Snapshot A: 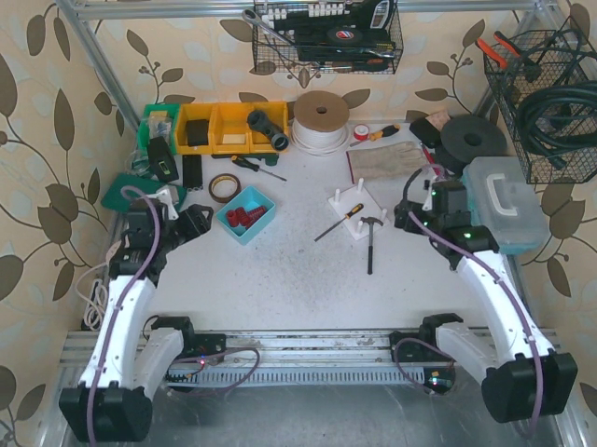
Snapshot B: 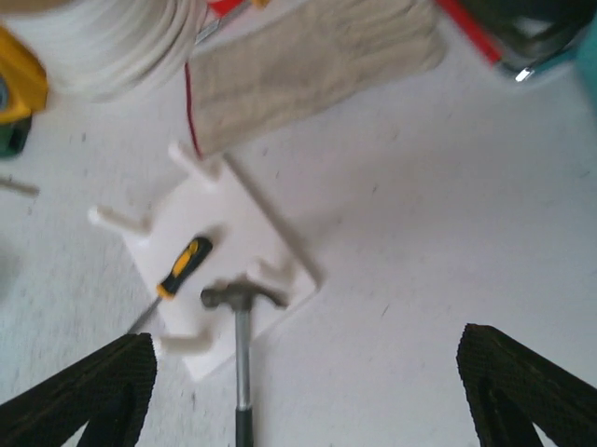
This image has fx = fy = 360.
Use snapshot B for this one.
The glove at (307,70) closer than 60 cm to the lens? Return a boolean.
True
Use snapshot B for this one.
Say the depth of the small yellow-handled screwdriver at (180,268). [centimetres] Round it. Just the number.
29
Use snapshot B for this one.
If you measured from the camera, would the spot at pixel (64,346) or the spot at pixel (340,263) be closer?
spot at pixel (340,263)
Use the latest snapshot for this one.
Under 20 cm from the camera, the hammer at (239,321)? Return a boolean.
False
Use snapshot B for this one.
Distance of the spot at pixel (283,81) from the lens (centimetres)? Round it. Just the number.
34
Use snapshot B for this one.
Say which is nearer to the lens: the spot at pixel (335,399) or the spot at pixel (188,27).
spot at pixel (335,399)
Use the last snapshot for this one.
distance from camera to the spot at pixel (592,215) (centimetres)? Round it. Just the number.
25
